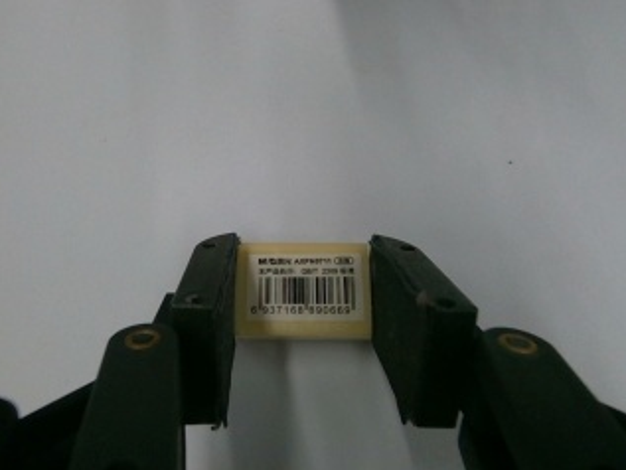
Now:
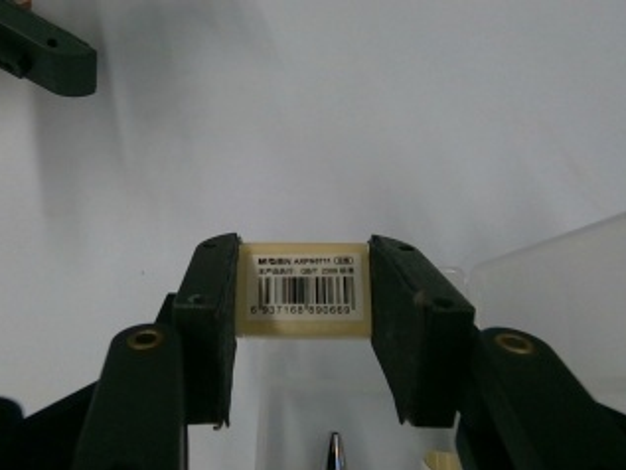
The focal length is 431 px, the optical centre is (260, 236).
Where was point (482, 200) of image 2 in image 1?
out of view
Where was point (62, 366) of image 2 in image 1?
hidden
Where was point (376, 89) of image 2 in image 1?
out of view
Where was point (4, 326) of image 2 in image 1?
[312, 209]
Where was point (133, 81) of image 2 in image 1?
out of view
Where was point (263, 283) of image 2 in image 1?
moved
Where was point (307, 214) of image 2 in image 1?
out of view
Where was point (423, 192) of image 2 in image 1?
out of view
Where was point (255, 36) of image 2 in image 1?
out of view
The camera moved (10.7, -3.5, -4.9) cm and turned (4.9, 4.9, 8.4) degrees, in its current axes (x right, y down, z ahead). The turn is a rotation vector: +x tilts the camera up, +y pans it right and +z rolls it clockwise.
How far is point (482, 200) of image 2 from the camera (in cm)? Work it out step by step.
In image 1: out of view, so can't triangulate
Depth by eye ≈ 19.0 cm
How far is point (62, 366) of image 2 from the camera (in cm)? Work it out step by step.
In image 1: hidden, so can't triangulate
Depth by eye ≈ 16.6 cm
